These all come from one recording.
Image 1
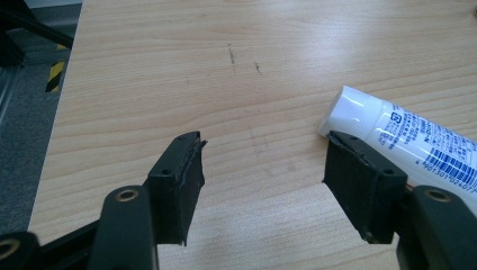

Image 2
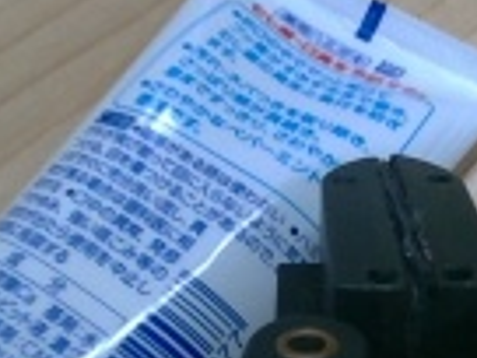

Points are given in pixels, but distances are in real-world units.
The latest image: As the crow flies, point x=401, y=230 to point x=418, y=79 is 43 mm.
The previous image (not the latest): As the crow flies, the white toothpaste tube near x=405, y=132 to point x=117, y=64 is 236 mm.
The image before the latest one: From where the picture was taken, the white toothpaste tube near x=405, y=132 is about 141 mm away.
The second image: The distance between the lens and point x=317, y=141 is 113 mm.
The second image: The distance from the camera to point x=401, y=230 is 86 mm.
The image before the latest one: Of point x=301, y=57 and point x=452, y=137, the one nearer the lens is point x=452, y=137.
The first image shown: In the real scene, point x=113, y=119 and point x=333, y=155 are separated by 168 mm, point to point.
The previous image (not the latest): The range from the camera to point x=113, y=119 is 192 mm.
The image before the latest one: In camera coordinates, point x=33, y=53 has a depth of 1390 mm.
